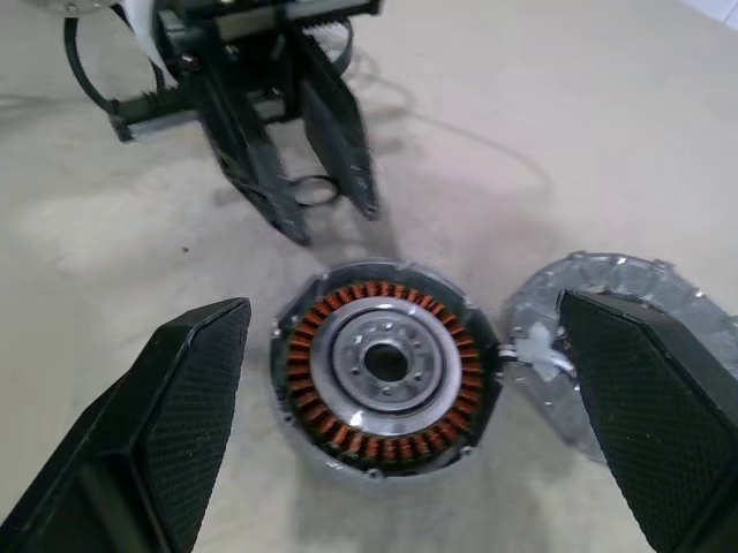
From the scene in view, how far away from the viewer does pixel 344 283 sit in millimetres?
199

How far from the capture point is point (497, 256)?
0.800 ft

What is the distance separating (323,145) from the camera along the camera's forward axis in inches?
6.96

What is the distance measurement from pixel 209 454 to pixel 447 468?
0.109 meters

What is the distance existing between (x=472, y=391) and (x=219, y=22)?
0.518ft

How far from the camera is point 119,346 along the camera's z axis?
185mm

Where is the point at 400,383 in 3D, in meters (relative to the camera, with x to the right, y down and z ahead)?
(0.015, 0.041, 0.175)

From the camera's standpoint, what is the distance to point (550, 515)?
168 millimetres

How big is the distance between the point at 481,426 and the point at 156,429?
13.7 cm

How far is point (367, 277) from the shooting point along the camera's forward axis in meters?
0.201

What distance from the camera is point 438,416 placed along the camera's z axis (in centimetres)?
17.1

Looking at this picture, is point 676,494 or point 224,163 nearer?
point 676,494

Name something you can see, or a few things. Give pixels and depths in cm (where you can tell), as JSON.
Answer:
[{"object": "motor housing", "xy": [301, 371], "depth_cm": 17.3}, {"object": "thin black wire ring", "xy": [308, 188]}, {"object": "spoked rotor", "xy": [388, 364]}]

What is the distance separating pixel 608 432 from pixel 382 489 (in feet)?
0.330

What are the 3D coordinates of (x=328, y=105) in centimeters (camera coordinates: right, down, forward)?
(-1.2, -5.9, 15.7)

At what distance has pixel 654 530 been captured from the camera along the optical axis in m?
0.069

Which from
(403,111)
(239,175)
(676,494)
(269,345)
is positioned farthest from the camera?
(403,111)

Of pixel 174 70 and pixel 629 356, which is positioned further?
pixel 174 70
